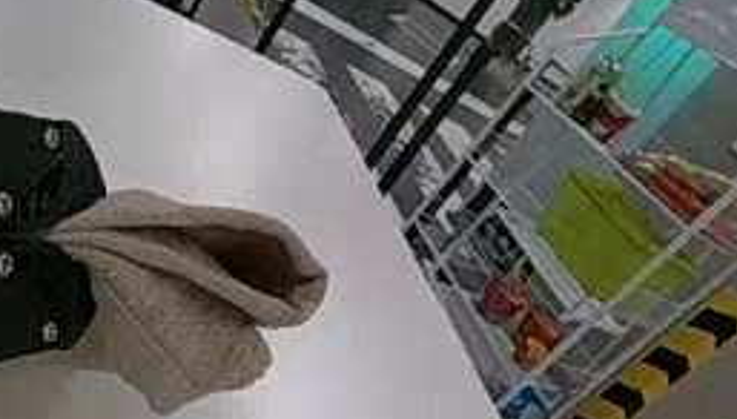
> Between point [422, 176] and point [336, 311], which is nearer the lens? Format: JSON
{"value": "point [336, 311]"}
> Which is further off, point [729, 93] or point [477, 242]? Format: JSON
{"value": "point [477, 242]"}
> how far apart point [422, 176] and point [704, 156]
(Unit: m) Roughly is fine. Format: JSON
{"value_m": 1.8}
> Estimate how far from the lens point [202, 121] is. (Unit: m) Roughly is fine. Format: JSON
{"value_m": 0.7}
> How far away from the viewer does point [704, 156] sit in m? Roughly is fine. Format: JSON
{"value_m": 2.2}
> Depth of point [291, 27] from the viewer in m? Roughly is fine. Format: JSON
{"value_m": 5.0}
